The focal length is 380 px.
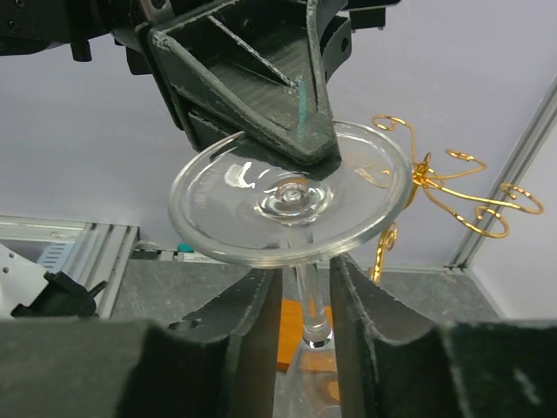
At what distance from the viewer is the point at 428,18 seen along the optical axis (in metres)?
0.570

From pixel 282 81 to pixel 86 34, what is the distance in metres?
0.153

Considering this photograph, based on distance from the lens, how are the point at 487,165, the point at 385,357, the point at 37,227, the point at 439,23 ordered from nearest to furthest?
the point at 385,357 → the point at 439,23 → the point at 37,227 → the point at 487,165

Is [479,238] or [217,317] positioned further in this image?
[479,238]

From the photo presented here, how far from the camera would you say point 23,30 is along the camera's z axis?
21.8 centimetres

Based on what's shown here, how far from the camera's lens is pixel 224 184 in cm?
11.6

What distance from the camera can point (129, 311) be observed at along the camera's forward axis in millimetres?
578

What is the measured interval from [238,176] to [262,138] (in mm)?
16

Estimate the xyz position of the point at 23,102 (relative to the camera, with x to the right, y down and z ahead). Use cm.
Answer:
(-37.5, -15.7, 58.5)

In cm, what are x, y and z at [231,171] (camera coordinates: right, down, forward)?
(-1.5, -1.2, 12.0)

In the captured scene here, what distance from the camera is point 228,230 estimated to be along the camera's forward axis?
0.328 ft

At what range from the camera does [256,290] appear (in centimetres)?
9.8

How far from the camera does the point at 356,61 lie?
0.597 m

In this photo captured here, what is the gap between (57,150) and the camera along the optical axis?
63.2cm

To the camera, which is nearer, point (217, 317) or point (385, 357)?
point (385, 357)

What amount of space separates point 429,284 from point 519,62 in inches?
17.63

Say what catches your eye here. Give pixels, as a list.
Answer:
- stem [312,300]

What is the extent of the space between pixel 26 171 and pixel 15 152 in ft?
0.111
